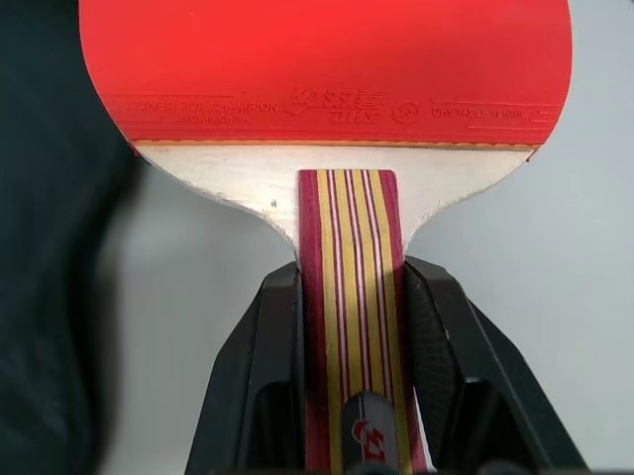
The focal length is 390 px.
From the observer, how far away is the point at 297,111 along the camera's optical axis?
100mm

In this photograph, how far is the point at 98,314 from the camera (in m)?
0.164

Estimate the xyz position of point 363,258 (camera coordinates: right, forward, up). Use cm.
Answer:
(1.1, 8.7, -0.5)

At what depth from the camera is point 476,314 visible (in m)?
0.070

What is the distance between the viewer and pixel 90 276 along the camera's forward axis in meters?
0.168

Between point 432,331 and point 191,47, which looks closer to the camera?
point 432,331

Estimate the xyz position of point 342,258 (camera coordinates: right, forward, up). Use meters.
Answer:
(0.007, 0.087, -0.005)

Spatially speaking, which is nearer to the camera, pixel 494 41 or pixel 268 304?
pixel 268 304

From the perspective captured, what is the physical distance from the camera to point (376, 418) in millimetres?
75

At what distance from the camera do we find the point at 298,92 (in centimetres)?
10.0

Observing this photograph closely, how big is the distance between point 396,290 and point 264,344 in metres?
0.034

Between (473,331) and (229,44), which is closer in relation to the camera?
(473,331)

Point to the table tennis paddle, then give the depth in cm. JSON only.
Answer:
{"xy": [327, 89], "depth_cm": 10.0}

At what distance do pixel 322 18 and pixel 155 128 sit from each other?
0.168 feet

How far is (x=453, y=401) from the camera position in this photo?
6.2 cm

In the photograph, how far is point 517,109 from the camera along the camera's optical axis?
0.106 metres

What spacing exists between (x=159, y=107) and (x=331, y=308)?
0.215ft

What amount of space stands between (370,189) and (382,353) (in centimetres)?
3.9
